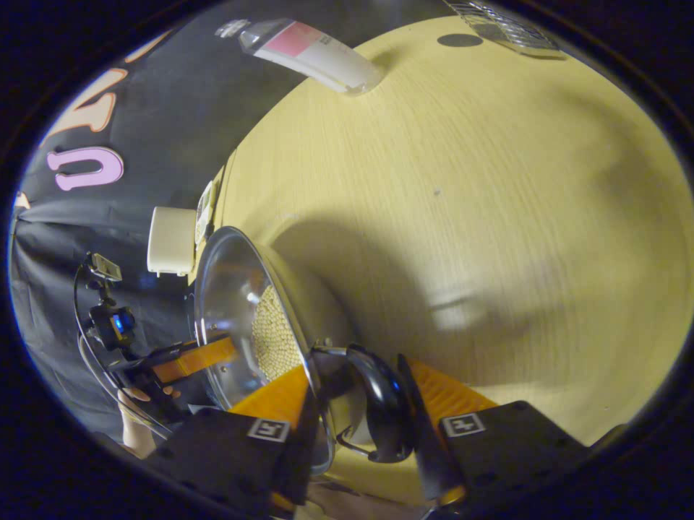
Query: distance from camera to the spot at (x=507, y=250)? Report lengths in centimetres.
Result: Somewhere near 10.9 centimetres.
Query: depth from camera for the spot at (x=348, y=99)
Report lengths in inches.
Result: 8.0 inches.
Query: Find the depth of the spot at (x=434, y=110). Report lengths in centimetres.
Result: The spot at (x=434, y=110) sits about 13.8 centimetres away.
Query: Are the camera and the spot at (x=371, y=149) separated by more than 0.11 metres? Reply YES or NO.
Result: YES
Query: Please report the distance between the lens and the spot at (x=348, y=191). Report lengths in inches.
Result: 7.6 inches, roughly.
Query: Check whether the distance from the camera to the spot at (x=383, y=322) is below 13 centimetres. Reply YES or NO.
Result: NO
